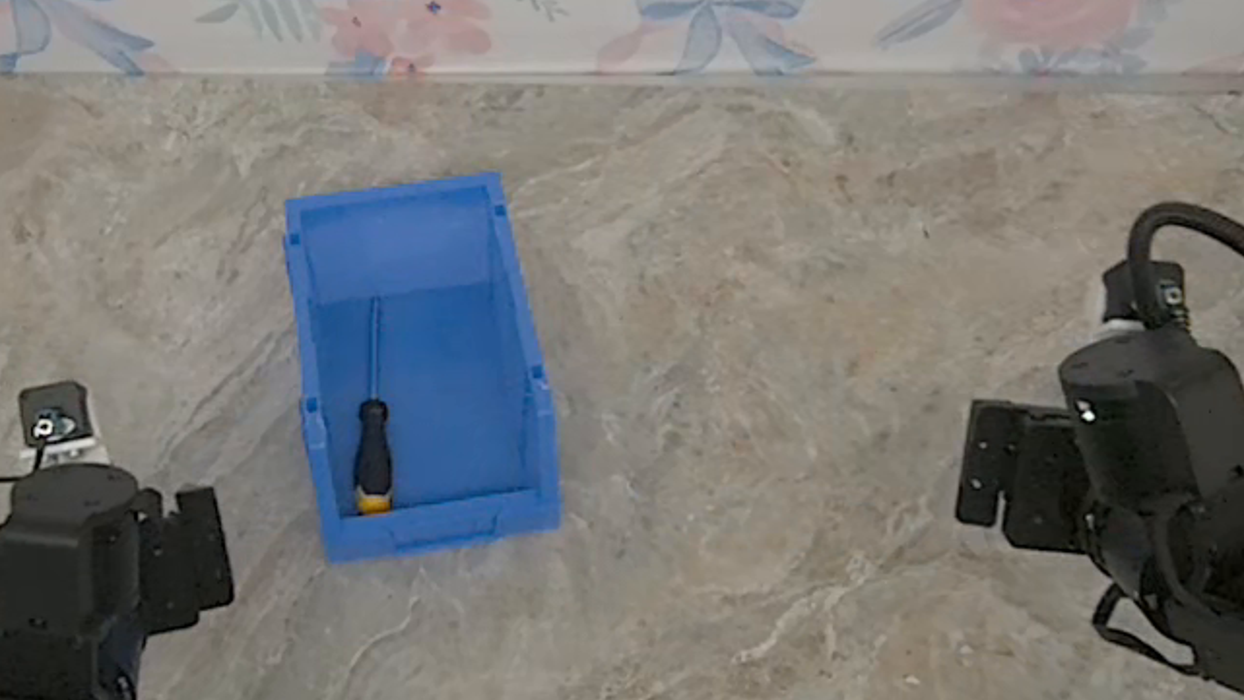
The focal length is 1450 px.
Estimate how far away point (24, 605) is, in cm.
63.2
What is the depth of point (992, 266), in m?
1.112
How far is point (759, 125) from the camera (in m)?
1.198
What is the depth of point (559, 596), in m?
0.939
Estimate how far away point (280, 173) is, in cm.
117.1
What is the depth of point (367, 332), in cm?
106.6
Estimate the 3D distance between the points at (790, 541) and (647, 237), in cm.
27.4
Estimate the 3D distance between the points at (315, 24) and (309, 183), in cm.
14.7
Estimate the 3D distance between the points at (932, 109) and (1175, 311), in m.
0.566
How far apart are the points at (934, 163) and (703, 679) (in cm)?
48.2
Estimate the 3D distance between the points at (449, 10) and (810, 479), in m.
0.488
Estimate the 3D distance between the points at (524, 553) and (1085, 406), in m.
0.449
